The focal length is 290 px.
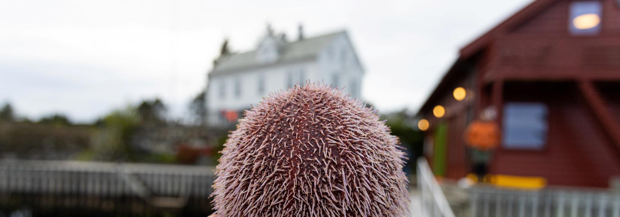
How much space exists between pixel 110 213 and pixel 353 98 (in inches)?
338

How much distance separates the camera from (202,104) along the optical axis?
884 cm

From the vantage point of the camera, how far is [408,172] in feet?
25.0

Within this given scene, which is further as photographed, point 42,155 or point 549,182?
point 42,155

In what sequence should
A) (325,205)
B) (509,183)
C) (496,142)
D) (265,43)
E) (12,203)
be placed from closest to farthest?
(325,205), (265,43), (496,142), (509,183), (12,203)

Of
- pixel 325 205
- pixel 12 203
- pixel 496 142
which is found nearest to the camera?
pixel 325 205

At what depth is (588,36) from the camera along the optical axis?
15.9 feet

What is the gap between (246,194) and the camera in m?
0.66

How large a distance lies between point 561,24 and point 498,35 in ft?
4.35

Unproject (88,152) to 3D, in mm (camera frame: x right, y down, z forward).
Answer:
(-8386, 1651, 11039)

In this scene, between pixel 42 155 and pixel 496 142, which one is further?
pixel 42 155

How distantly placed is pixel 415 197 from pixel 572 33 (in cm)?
400

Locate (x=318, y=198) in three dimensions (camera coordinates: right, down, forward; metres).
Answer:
(0.02, 0.19, 0.62)

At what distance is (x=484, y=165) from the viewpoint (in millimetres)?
5293

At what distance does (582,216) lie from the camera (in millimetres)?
3752

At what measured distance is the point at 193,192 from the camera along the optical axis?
269 inches

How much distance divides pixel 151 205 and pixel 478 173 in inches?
278

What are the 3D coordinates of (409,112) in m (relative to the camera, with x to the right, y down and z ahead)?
(4.79, 0.19, 14.09)

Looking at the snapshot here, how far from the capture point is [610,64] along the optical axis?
470 centimetres

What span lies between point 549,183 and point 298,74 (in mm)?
5863

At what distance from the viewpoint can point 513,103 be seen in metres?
5.68

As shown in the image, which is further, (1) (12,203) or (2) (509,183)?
(1) (12,203)

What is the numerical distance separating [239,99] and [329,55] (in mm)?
1549
